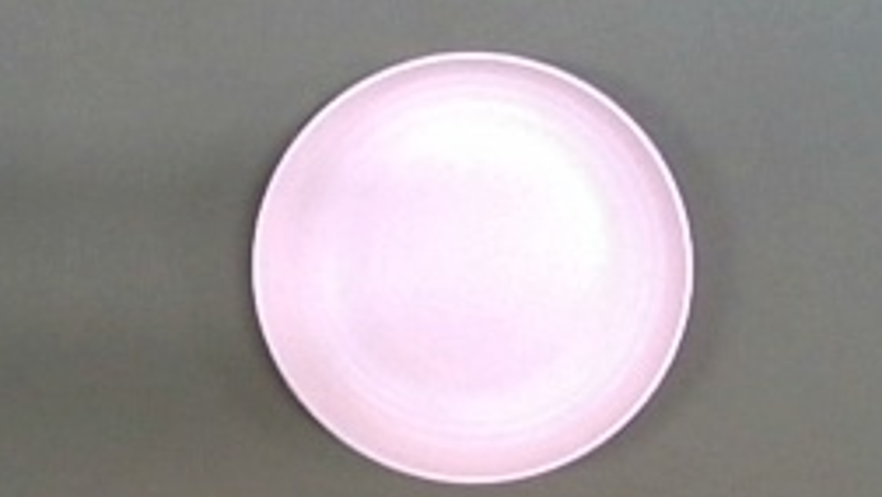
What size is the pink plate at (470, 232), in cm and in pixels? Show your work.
Real size ≈ 19.7 cm
Edge pixels: (253, 267), (691, 267)
Size in the image = 691 - 253 = 438 px
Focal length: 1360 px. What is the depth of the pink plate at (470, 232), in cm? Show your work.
Distance = focal length * real size / size in the image = 1360 * 19.7 / 438 = 61.2 cm
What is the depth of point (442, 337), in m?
0.630
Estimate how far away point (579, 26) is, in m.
0.614
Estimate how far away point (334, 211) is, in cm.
61.9
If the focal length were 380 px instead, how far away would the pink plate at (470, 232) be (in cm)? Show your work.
Distance = focal length * real size / size in the image = 380 * 19.7 / 438 = 17.1 cm
